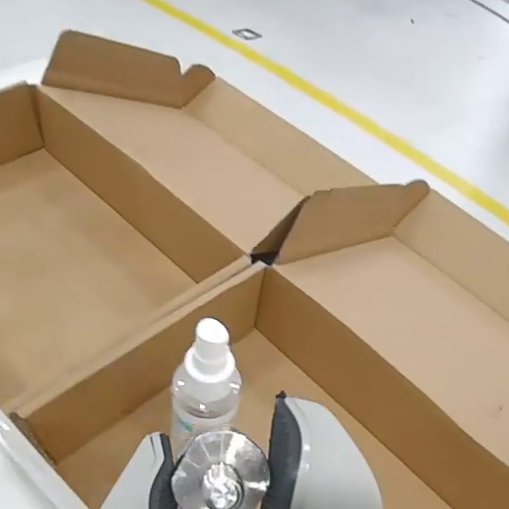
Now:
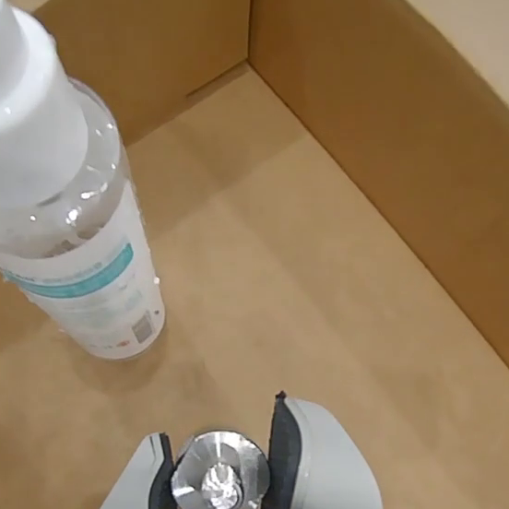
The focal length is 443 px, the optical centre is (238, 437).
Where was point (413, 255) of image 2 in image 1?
[350, 414]
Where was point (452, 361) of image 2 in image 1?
[379, 465]
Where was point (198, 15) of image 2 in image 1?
[237, 312]
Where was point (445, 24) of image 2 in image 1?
[349, 321]
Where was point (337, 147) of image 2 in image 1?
[305, 365]
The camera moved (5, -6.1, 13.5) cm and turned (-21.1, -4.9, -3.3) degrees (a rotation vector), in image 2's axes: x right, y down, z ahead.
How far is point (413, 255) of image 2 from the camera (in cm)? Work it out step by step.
In image 1: (350, 414)
Lens distortion: too large to triangulate
Estimated depth ≈ 18.3 cm
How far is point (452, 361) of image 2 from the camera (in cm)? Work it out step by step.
In image 1: (379, 465)
Lens distortion: too large to triangulate
Estimated depth ≈ 17.9 cm
